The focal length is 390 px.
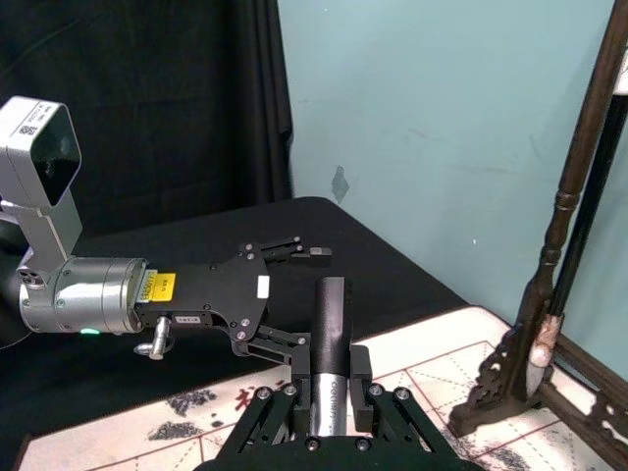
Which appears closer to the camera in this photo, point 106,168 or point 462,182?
point 462,182

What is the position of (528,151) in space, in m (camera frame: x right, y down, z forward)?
(0.208, -0.081, 0.369)

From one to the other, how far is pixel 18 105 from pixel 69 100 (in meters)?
0.627

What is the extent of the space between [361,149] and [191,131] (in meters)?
0.420

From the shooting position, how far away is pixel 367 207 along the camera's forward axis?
0.651 meters

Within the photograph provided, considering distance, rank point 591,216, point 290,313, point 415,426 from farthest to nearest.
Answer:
point 290,313 → point 591,216 → point 415,426

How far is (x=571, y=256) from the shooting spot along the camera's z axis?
0.231 meters

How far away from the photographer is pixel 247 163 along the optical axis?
0.890 meters

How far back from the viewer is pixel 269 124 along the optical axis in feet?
2.784

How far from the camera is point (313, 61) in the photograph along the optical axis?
712 millimetres

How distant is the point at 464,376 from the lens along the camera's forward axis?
14.69 inches

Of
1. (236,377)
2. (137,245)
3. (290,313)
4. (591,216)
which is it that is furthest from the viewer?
(137,245)

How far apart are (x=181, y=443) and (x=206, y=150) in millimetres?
684

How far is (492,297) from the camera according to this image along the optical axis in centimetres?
44.6

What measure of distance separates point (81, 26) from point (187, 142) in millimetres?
275

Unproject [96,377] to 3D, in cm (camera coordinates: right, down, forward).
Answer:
(-22.1, 14.6, 39.4)

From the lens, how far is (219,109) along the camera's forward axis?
86.8 centimetres

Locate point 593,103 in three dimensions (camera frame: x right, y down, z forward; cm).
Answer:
(15.4, -7.2, 20.9)

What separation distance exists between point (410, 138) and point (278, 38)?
1.470 ft

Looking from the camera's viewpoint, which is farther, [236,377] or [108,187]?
[108,187]

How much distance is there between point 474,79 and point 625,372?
31.0cm

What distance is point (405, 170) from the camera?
1.782ft

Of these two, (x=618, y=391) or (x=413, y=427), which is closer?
(x=413, y=427)
